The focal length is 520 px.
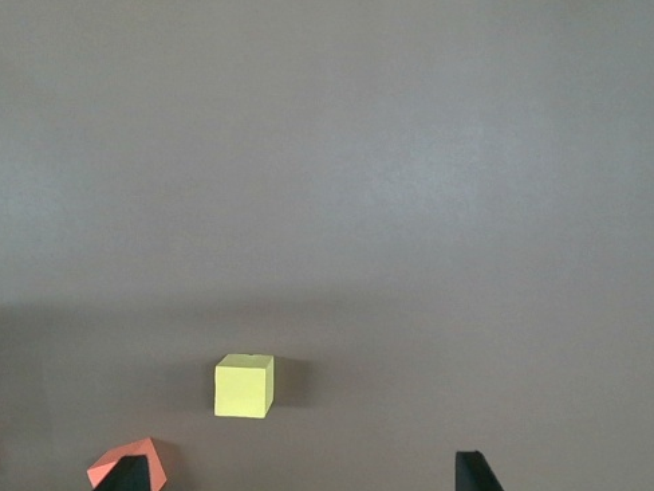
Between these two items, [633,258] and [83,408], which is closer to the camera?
[633,258]

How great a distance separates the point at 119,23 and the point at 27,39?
11.8 cm

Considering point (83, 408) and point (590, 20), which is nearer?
point (590, 20)

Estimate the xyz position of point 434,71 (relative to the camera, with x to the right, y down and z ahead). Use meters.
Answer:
(0.129, -0.207, 0.627)

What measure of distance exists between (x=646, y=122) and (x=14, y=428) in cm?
88.7

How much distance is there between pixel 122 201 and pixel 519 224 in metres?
0.491

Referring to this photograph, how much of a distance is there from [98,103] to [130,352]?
313 mm

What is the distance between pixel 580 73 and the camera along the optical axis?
0.616 metres

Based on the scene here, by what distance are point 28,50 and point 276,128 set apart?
322 millimetres

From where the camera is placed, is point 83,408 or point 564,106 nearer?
point 564,106

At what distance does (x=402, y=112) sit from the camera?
24.83 inches

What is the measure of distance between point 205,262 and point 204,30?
28.1cm

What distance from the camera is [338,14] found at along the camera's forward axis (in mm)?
630

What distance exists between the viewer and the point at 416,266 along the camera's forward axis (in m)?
0.637

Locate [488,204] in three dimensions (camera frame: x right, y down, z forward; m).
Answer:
(0.196, -0.049, 0.629)

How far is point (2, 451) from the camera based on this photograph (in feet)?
2.227

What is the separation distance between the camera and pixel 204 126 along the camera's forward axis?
64.5cm

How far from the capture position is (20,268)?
66.7 centimetres

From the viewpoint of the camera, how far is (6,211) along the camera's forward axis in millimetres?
664

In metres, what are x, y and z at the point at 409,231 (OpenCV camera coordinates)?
(0.101, -0.017, 0.635)

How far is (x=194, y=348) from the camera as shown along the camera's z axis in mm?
657
